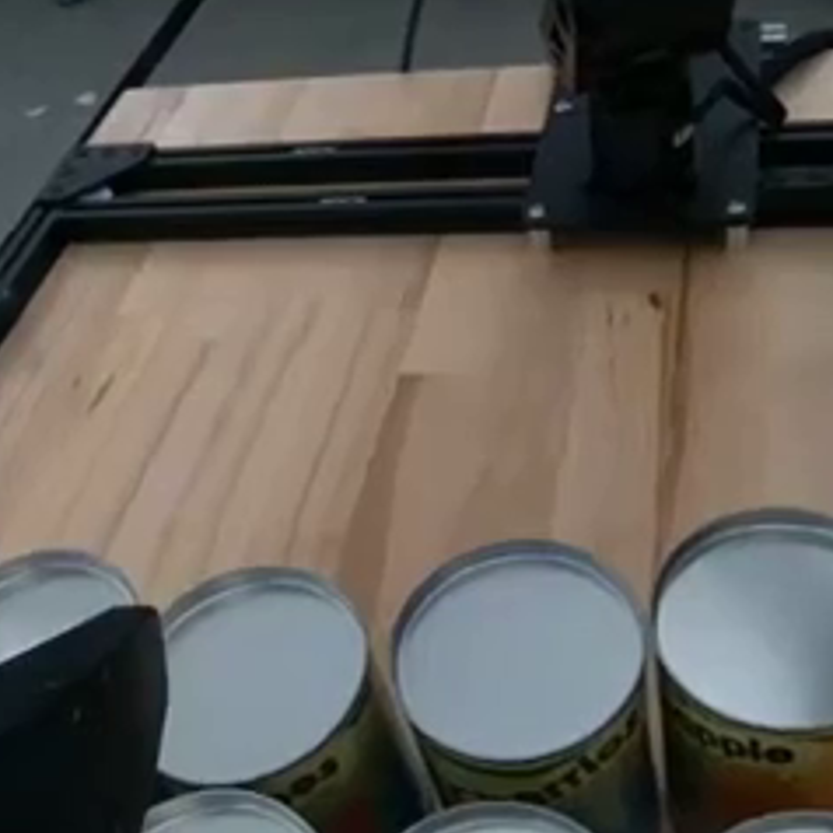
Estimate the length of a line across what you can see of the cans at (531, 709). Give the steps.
Actual size ≈ 6.2 cm
Edge pixels: (404, 720), (645, 701)
Size in pixels = √((645 - 404)² + (720 - 701)²) = 242 px
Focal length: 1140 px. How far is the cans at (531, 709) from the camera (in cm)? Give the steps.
Distance = focal length × actual size / size in pixels = 1140 × 6.2 / 242 = 29.2 cm
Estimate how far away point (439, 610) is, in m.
0.31
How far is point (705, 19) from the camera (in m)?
0.55
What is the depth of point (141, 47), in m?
3.20
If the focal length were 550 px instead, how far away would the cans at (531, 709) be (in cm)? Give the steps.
Distance = focal length × actual size / size in pixels = 550 × 6.2 / 242 = 14.1 cm
